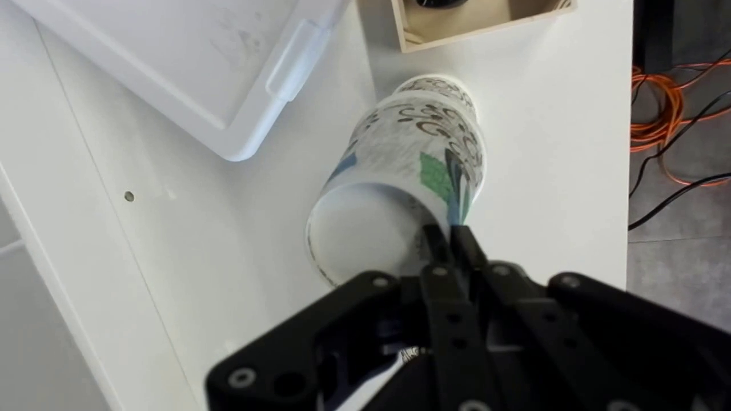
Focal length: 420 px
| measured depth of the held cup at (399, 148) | 0.189 meters |
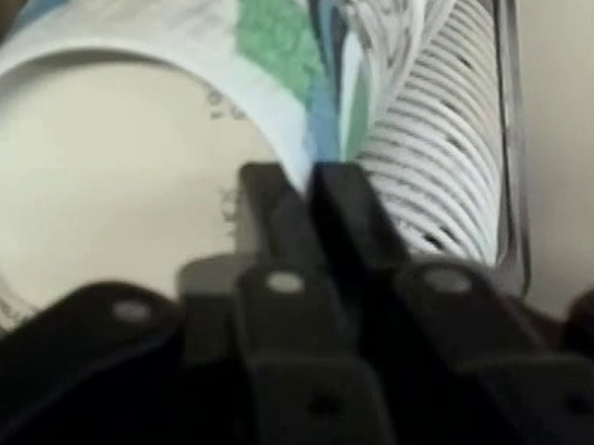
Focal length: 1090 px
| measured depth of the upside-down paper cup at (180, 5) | 0.172 meters |
